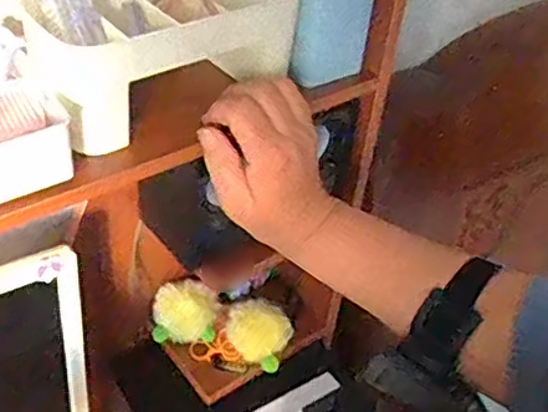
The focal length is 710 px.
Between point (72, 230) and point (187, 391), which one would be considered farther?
point (187, 391)

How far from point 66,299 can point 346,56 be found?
1.007 ft

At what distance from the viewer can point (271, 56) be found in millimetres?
548

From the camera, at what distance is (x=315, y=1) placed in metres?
0.551

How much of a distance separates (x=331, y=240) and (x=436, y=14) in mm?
548

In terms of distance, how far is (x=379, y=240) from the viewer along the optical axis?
53.8 cm

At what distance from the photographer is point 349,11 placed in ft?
1.849

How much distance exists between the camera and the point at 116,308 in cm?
75.8

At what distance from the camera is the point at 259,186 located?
0.510 m

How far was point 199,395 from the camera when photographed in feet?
2.445

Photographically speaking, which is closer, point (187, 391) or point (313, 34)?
point (313, 34)

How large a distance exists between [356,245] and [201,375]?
0.294 metres

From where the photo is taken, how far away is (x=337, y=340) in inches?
32.51

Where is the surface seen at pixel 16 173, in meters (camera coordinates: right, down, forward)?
(-0.161, -0.020, 0.431)

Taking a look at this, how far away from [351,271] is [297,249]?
4.2 centimetres

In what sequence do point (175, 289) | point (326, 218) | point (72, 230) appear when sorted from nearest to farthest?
1. point (326, 218)
2. point (72, 230)
3. point (175, 289)

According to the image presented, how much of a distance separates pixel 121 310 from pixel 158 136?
0.328 metres

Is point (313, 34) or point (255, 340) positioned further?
point (255, 340)

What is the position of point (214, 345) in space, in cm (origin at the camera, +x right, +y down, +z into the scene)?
(-6.5, 14.5, 76.5)

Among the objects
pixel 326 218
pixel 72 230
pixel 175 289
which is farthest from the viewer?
pixel 175 289

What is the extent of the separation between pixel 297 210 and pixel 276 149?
4.8 cm

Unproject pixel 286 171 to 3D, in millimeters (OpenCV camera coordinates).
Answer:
(8, -26, 511)

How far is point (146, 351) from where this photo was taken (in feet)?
2.510
